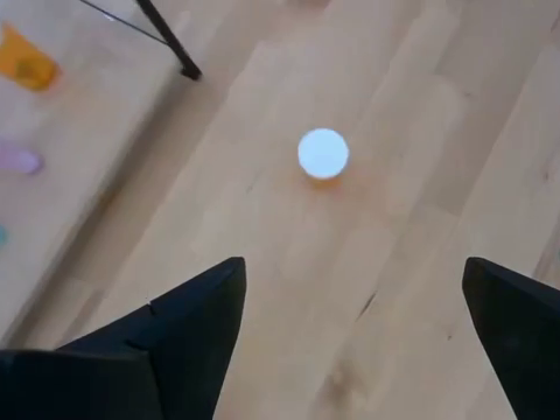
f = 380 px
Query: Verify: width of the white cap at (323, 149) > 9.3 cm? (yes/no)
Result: no
